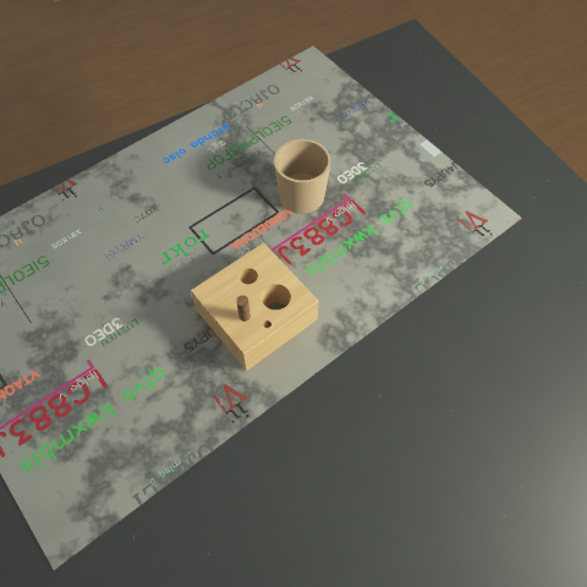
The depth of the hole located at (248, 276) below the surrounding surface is 0.7 inches.
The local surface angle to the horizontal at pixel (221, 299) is 0°.
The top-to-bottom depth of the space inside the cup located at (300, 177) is 1.5 inches.
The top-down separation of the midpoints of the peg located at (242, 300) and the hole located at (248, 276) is 1.4 inches.
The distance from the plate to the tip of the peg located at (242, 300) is 1.0 inches.
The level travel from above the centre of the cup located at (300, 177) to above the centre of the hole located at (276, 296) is 4.9 inches.
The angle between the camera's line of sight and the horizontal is 61°.
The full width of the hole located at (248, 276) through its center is 0.6 inches.
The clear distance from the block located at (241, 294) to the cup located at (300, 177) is 2.2 inches.
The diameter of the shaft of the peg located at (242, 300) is 0.3 inches.
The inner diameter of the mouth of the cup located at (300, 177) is 1.7 inches.
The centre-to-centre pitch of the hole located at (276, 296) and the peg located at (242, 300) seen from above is 1.1 inches.
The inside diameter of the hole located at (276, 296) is 0.9 inches.
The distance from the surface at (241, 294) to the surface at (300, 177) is 5.7 inches.
